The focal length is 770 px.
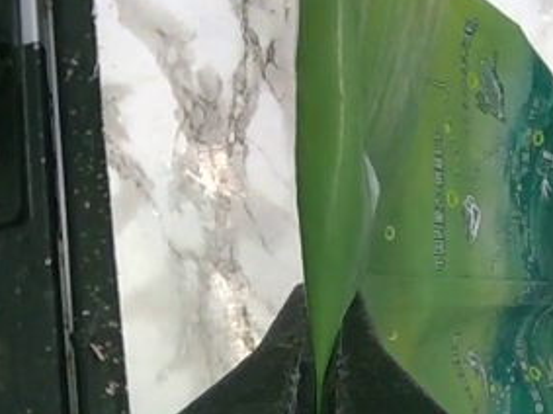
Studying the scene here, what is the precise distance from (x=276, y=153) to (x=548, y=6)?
16.9 cm

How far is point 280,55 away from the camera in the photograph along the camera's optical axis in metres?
0.43

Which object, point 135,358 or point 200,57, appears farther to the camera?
point 200,57

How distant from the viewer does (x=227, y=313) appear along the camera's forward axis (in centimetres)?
40.4

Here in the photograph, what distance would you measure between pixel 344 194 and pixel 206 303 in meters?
0.32

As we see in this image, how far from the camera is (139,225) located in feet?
1.40

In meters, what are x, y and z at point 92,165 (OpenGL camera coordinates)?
(-0.102, 0.024, -0.445)

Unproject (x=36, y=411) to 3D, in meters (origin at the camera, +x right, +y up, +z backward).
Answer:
(-0.124, -0.106, -0.414)

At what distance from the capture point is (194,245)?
41.7cm

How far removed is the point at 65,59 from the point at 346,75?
1.305 feet

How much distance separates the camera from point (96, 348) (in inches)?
16.42

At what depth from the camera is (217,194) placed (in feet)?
1.38

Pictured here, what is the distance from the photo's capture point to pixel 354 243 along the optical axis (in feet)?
0.34

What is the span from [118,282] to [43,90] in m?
0.13

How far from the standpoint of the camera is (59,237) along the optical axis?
44.0 cm

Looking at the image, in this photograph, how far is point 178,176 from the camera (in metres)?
0.43

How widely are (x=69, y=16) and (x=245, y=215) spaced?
0.17 metres

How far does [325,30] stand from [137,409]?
0.34m

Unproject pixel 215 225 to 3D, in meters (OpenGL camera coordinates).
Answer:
(-0.032, -0.010, -0.417)
